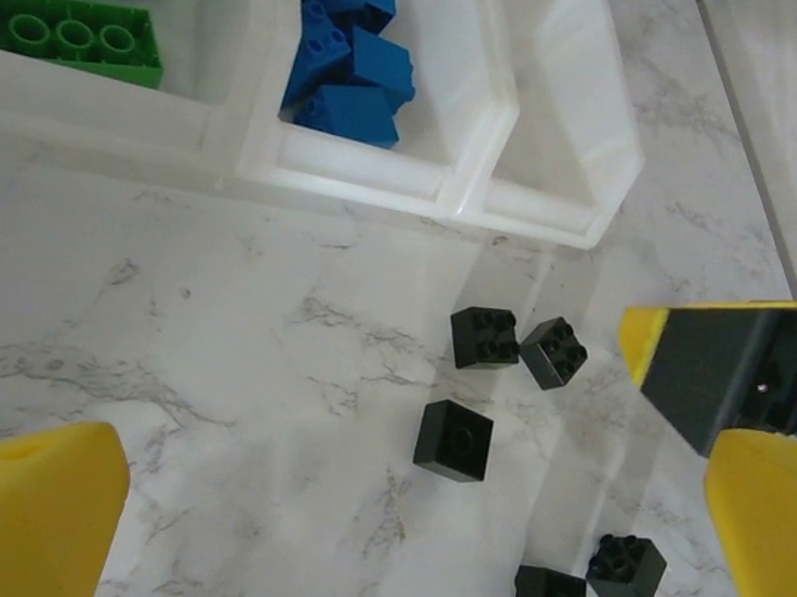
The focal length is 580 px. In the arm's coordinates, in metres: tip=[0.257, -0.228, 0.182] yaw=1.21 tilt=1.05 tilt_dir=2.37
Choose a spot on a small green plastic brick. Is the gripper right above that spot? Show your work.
Small green plastic brick: at (107, 40)
Going straight down, the gripper lands at: (162, 490)
Offset right in the picture ≈ -0.061 m
Offset up in the picture ≈ 0.180 m
Picture right, in the arm's axes = (cos(yaw), sin(yaw)) = (cos(1.21), sin(1.21)) = (0.353, 0.936)
Picture up, in the arm's axes = (-sin(yaw), cos(yaw)) = (-0.936, 0.353)
Move = offset right × picture right + offset up × picture up = -0.061 × (0.353, 0.936) + 0.180 × (-0.936, 0.353) = (-0.190, 0.006) m
New position = tip + move = (0.257, -0.228) + (-0.190, 0.006) = (0.067, -0.222) m
Length of the move = √((-0.190)² + 0.006²) = 0.190 m
Lined up (within 0.02 m)? 0.190 ≥ 0.02, so no
